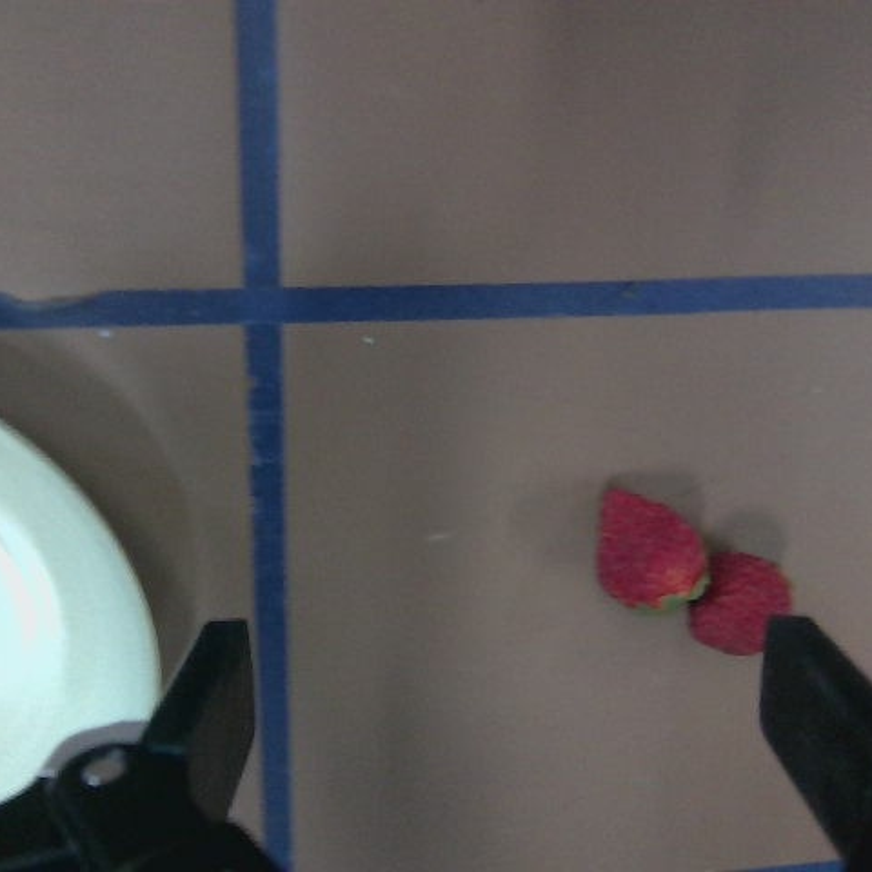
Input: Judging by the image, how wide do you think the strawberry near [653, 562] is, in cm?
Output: 3.0 cm.
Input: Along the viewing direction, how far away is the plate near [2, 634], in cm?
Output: 23.0 cm.
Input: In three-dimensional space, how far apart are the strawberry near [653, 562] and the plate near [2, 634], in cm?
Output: 18.2 cm.
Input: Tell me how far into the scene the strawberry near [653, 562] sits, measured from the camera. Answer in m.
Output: 0.248 m.
